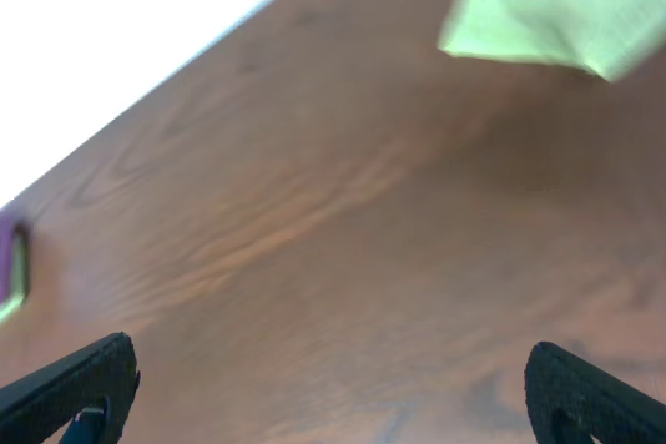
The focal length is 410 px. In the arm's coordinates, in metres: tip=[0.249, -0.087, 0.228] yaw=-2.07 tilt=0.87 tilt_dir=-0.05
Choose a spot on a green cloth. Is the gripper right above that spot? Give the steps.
Green cloth: pixel (595, 36)
Going straight down, the gripper lands at: (479, 367)
Gap right in the picture ≈ 0.116 m
Gap up in the picture ≈ 0.244 m
Picture right, in the arm's axes = (cos(yaw), sin(yaw)) = (cos(-2.07), sin(-2.07)) = (-0.479, -0.878)
Picture up, in the arm's axes = (-sin(yaw), cos(yaw)) = (0.878, -0.479)
Move = gap right * picture right + gap up * picture up = 0.116 * (-0.479, -0.878) + 0.244 * (0.878, -0.479) = (0.159, -0.219) m
New position = tip + move = (0.249, -0.087) + (0.159, -0.219) = (0.408, -0.306) m
Distance to move = sqrt(0.159^2 + (-0.219)^2) = 0.271 m
Lined up (within 0.02 m)? 0.271 >= 0.02, so no
